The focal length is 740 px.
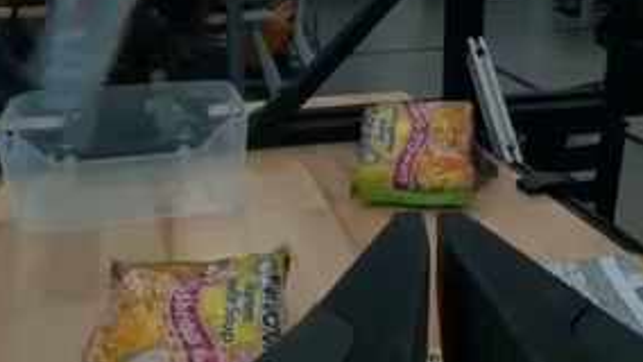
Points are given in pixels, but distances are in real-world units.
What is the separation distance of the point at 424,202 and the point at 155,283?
0.890 ft

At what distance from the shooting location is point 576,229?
1.945 feet

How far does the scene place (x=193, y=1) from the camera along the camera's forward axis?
288.1 centimetres

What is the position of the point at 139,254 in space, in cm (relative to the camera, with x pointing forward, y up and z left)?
(56.0, -5.4, 13.4)

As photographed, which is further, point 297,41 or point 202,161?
point 297,41

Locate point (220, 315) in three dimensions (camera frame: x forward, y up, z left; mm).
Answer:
(414, -73, 54)

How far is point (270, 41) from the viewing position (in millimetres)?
3189

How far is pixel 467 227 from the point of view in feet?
0.320

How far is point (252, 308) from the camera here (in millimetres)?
422

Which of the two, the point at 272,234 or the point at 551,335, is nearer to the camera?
the point at 551,335

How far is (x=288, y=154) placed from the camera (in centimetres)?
76.3

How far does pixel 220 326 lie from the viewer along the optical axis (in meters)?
0.408

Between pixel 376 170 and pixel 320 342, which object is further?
pixel 376 170

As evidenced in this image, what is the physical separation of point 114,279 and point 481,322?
39.1 cm

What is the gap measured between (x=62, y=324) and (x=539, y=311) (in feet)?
1.440

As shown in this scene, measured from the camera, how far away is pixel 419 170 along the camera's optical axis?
2.066 feet

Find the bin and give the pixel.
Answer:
[121,152]

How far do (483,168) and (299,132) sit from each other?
20.7cm
